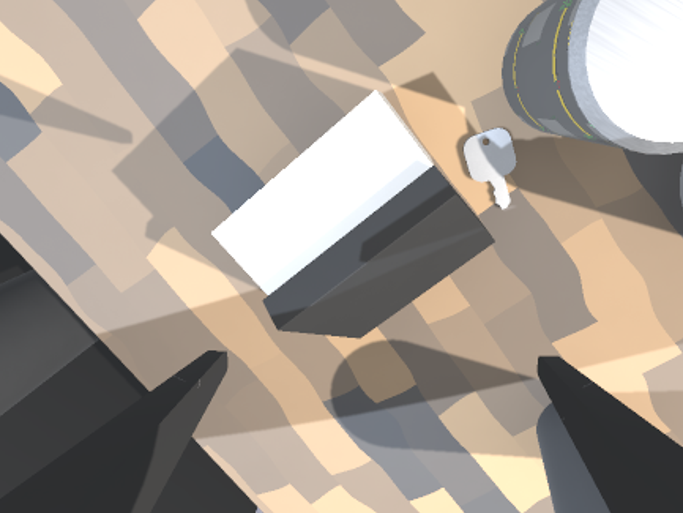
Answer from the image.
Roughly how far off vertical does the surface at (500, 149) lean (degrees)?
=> Approx. 90 deg.
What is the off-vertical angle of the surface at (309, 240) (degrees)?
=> Approx. 90 deg.
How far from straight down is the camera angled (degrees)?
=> Approx. 18 deg.
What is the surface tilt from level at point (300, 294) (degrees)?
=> Approx. 34 deg.
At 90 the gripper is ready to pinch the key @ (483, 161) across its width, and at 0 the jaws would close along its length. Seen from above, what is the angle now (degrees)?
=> Approx. 70 deg.
